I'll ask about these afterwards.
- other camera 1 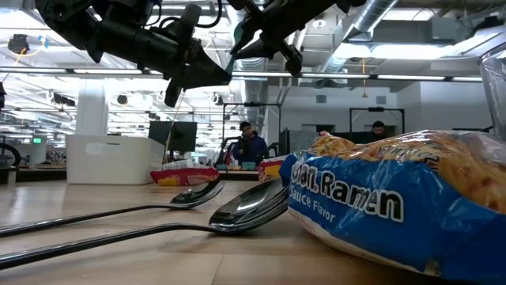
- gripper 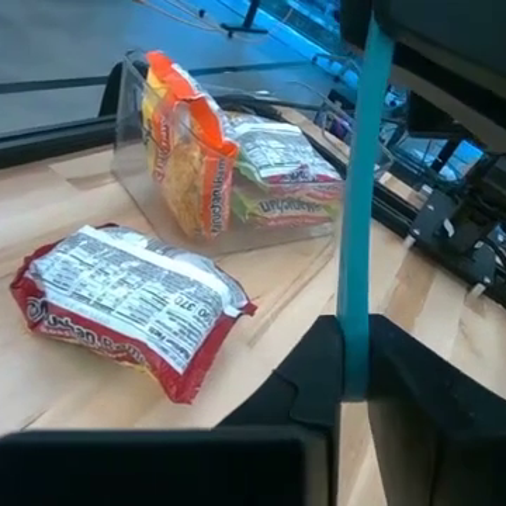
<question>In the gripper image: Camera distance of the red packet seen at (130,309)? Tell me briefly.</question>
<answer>Maybe 0.253 meters.</answer>
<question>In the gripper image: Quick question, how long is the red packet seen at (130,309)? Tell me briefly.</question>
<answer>Best guess, 0.132 meters.</answer>
